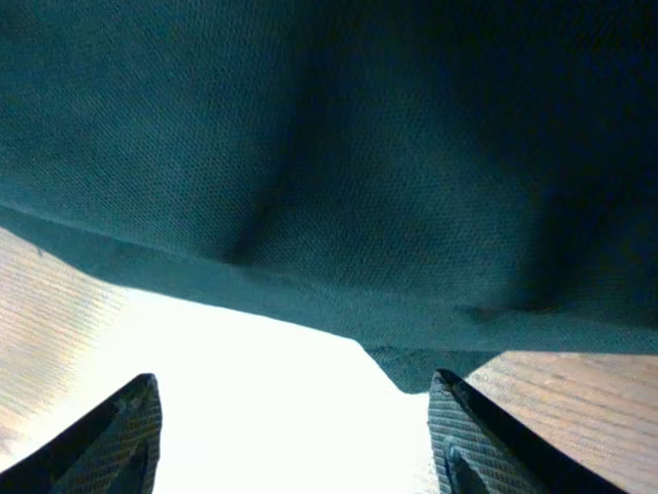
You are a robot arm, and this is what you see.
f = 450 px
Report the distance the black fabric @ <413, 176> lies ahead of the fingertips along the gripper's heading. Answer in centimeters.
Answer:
1.3 centimeters
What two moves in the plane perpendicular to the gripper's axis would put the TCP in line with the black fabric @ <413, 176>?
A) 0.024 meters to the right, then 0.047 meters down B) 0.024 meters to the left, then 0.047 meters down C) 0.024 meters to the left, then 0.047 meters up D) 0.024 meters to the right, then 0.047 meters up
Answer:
D
